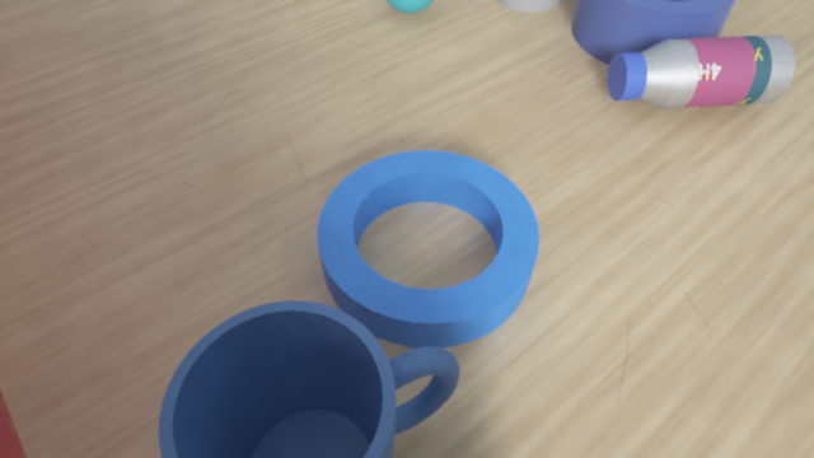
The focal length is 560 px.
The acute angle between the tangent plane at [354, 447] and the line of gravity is 90 deg.
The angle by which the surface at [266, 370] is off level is 86 deg.
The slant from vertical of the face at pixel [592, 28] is 0 deg.
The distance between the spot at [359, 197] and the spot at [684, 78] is 21.8 centimetres.
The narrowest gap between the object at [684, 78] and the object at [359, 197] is 11.4 centimetres.
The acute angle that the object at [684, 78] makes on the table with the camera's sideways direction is 5 deg.
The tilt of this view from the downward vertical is 39 deg.
